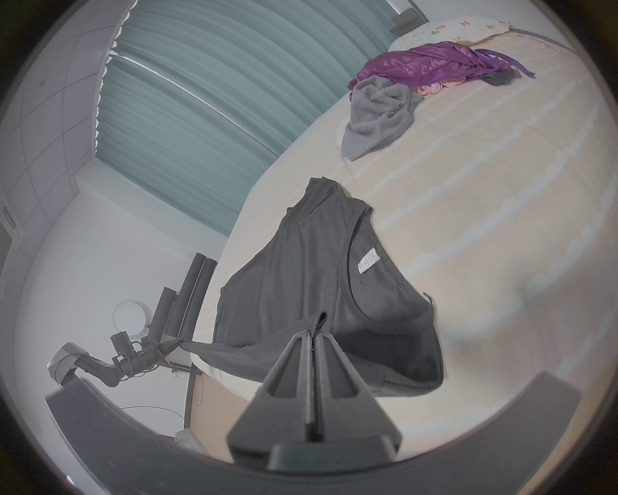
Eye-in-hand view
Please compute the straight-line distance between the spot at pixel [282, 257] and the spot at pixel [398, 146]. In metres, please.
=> Roughly 0.330 m.
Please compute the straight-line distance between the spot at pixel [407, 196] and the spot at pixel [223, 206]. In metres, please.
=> Roughly 2.356 m.
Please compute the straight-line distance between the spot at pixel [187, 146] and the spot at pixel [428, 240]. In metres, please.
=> Roughly 2.208 m.
